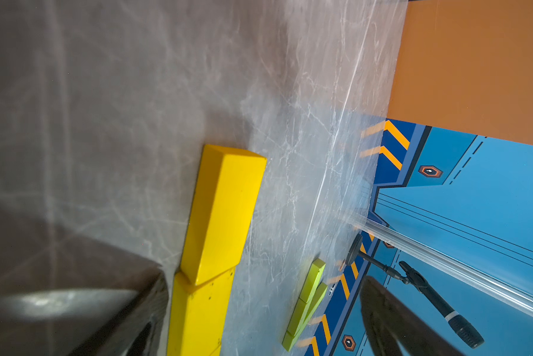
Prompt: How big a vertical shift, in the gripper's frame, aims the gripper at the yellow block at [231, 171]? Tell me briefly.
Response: 2.0 inches up in the wrist view.

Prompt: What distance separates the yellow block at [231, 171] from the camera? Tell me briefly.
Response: The camera is 3.3 inches from the yellow block at [231, 171].

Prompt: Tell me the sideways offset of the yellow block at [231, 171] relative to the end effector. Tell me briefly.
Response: About 0.6 inches to the left, I think.

